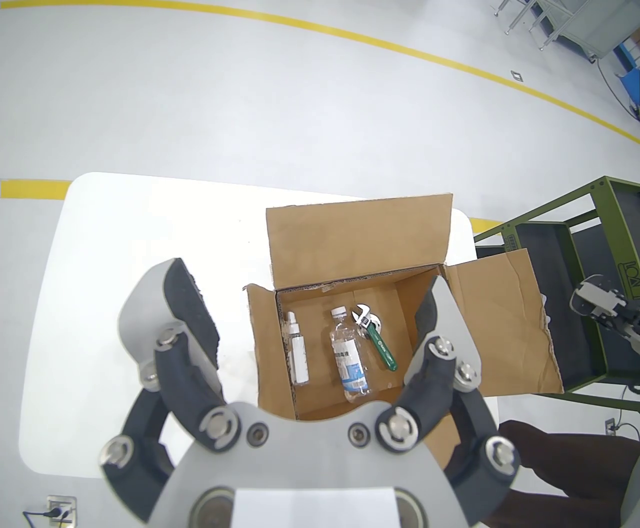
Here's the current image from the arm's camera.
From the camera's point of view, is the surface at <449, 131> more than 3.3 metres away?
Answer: nope
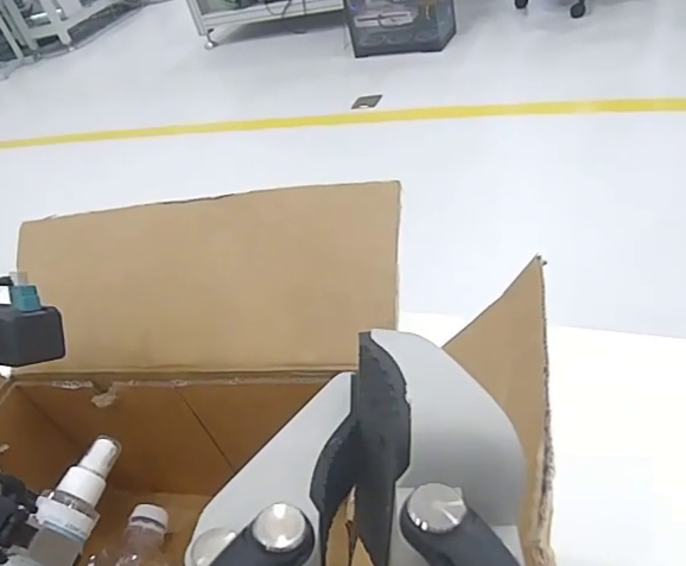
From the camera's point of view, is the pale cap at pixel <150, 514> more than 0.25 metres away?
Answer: yep
